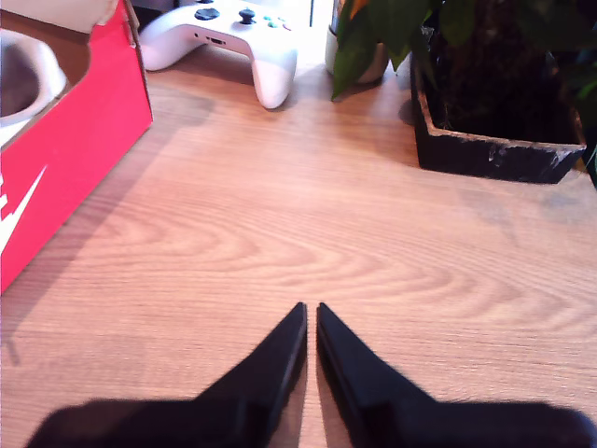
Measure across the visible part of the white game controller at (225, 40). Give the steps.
Physical size: about 14.1 cm
Edges: (156, 19), (297, 63)
Apparent size = sqrt((297 - 156)^2 + (63 - 19)^2) = 148 px
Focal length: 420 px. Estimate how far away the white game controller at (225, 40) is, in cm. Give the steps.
Distance = focal length * physical size / apparent size = 420 * 14.1 / 148 = 40.0 cm
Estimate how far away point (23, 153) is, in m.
0.238
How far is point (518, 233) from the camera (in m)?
0.316
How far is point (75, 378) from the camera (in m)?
0.231
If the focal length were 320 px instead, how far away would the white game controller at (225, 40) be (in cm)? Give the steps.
Distance = focal length * physical size / apparent size = 320 * 14.1 / 148 = 30.5 cm
